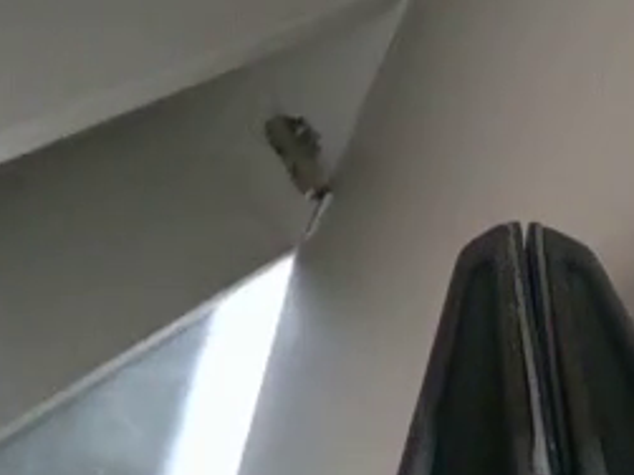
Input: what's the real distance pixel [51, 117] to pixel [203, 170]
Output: Approximately 332 millimeters
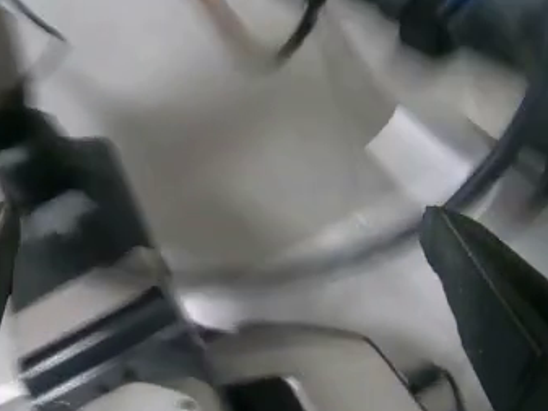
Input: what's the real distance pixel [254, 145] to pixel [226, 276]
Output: Approximately 307 millimeters
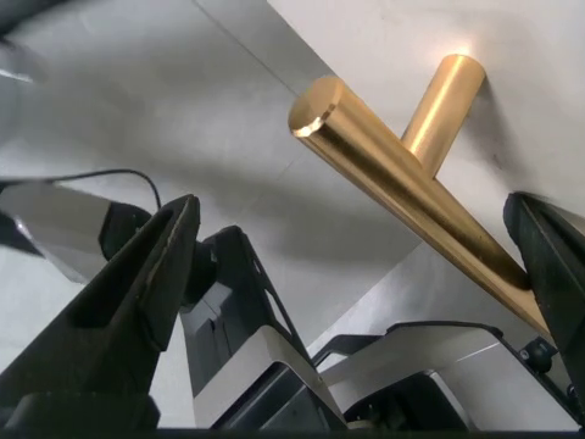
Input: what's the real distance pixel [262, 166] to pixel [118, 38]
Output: Approximately 269 millimeters
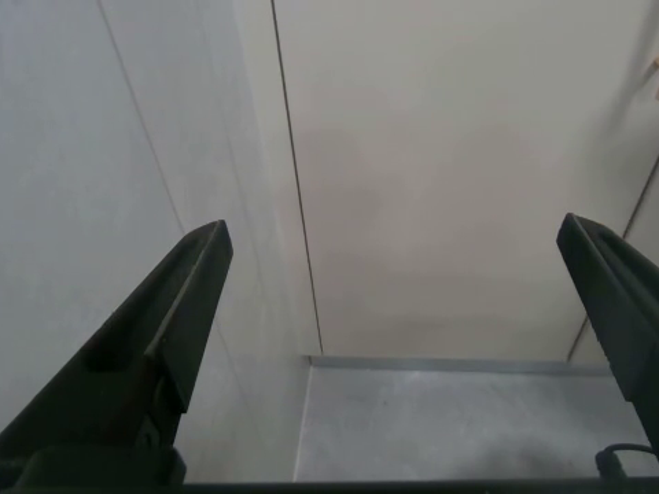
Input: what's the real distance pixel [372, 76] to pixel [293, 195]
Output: Approximately 164 millimeters
